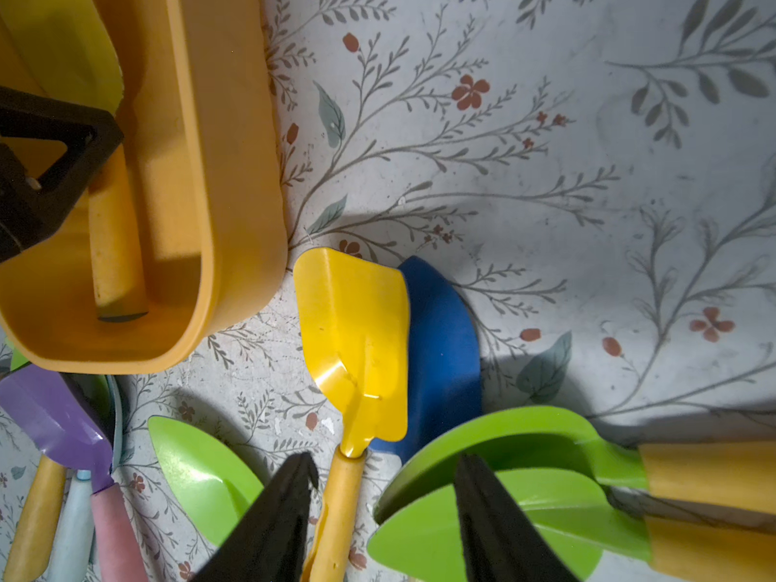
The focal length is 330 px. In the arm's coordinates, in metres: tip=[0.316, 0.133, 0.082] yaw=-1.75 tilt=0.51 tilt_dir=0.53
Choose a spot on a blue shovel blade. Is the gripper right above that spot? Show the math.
Blue shovel blade: pixel (444, 343)
Where the gripper would land: (438, 382)
Error right in the picture: about 0.003 m
Error up in the picture: about 0.019 m
Picture right, in the arm's axes = (cos(yaw), sin(yaw)) = (cos(-1.75), sin(-1.75)) = (-0.178, -0.984)
Picture up, in the arm's axes = (-sin(yaw), cos(yaw)) = (0.984, -0.178)
Move = error right * picture right + error up * picture up = 0.003 * (-0.178, -0.984) + 0.019 * (0.984, -0.178) = (0.018, -0.006) m
Target = tip + move = (0.316, 0.133) + (0.018, -0.006) = (0.334, 0.127) m
Distance to move = sqrt(0.018^2 + (-0.006)^2) = 0.019 m
Lined up (within 0.02 m)? 0.019 < 0.02, so yes
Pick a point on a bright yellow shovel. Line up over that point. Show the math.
Bright yellow shovel: pixel (354, 343)
Where the gripper would land: (438, 382)
Error right in the picture: about -0.043 m
Error up in the picture: about 0.016 m
Picture right, in the arm's axes = (cos(yaw), sin(yaw)) = (cos(-1.75), sin(-1.75)) = (-0.178, -0.984)
Picture up, in the arm's axes = (-sin(yaw), cos(yaw)) = (0.984, -0.178)
Move = error right * picture right + error up * picture up = -0.043 * (-0.178, -0.984) + 0.016 * (0.984, -0.178) = (0.023, 0.039) m
Target = tip + move = (0.316, 0.133) + (0.023, 0.039) = (0.339, 0.172) m
Distance to move = sqrt(0.023^2 + 0.039^2) = 0.045 m
Lined up before the move (within 0.02 m)? 0.045 >= 0.02, so no
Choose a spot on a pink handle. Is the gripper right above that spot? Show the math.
Pink handle: pixel (118, 534)
Where the gripper would land: (438, 382)
Error right in the picture: about -0.237 m
Error up in the picture: about -0.137 m
Picture right, in the arm's axes = (cos(yaw), sin(yaw)) = (cos(-1.75), sin(-1.75)) = (-0.178, -0.984)
Picture up, in the arm's axes = (-sin(yaw), cos(yaw)) = (0.984, -0.178)
Move = error right * picture right + error up * picture up = -0.237 * (-0.178, -0.984) + (-0.137) * (0.984, -0.178) = (-0.093, 0.258) m
Target = tip + move = (0.316, 0.133) + (-0.093, 0.258) = (0.223, 0.391) m
Distance to move = sqrt((-0.093)^2 + 0.258^2) = 0.274 m
Lined up (within 0.02 m)? 0.274 >= 0.02, so no
